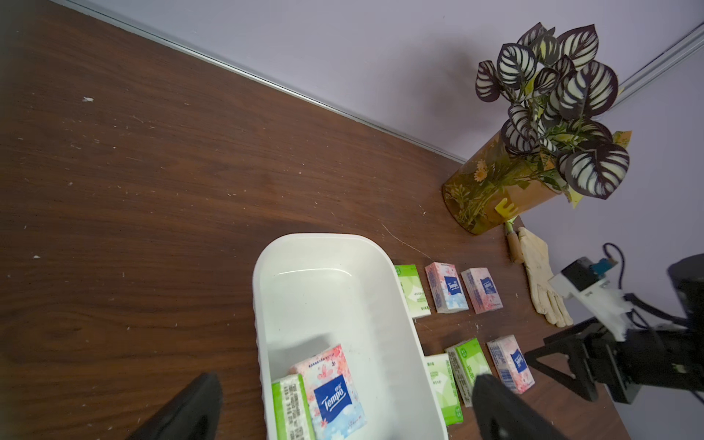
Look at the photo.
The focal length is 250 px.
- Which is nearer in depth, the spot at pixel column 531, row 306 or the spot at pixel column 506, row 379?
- the spot at pixel column 506, row 379
